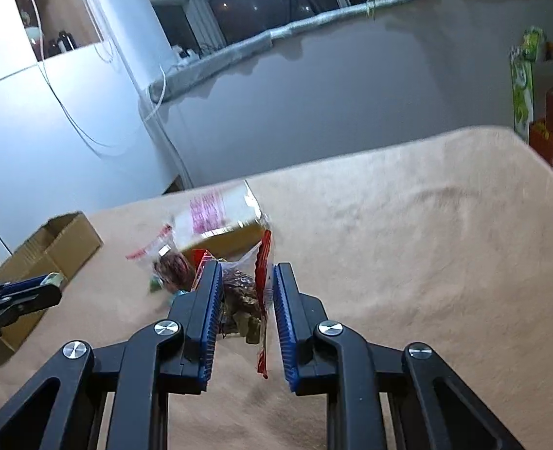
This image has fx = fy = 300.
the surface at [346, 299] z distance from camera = 22 centimetres.
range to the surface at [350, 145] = 81 centimetres.
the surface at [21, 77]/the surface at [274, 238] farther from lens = The surface at [21, 77].
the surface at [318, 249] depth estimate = 28 centimetres.
